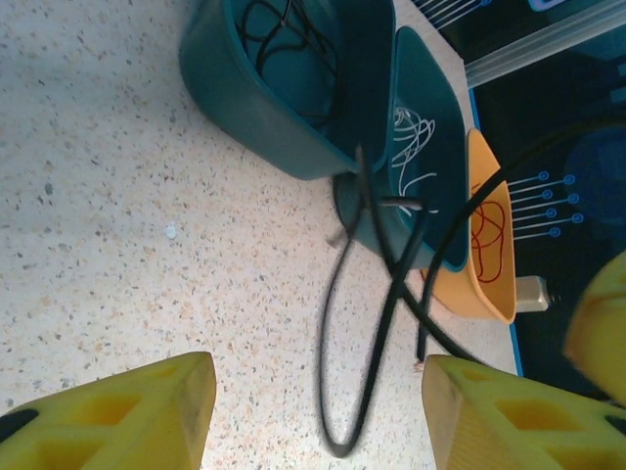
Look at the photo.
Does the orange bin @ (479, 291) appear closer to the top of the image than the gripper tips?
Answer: Yes.
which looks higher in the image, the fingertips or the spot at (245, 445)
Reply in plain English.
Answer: The fingertips are higher in the image.
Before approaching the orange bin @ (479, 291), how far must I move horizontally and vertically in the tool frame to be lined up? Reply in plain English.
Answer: Aligning the claw with the orange bin @ (479, 291) in the gripper's own frame takes 173 mm right and 166 mm down.
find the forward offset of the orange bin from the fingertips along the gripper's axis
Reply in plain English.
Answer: Projected onto the approach axis, the distance from the fingertips to the orange bin comes to 271 mm.
